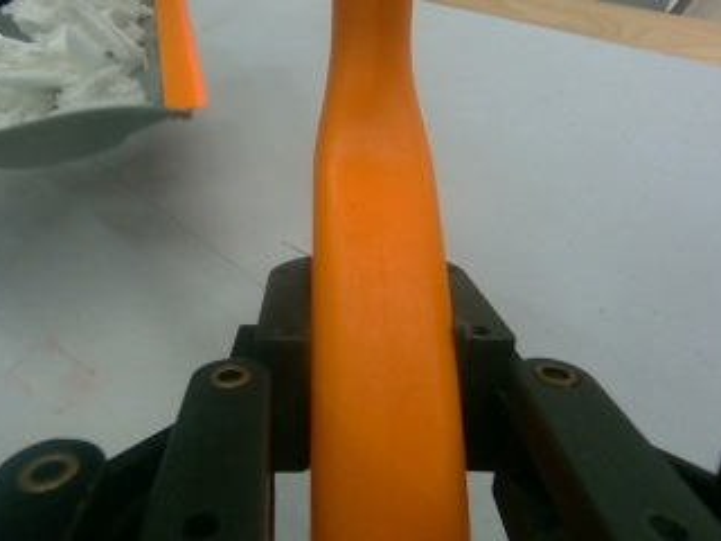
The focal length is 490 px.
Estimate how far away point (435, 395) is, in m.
0.07
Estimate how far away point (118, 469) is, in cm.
6.4
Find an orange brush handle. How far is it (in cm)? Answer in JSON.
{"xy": [388, 465], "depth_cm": 7.1}
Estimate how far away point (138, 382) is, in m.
0.22
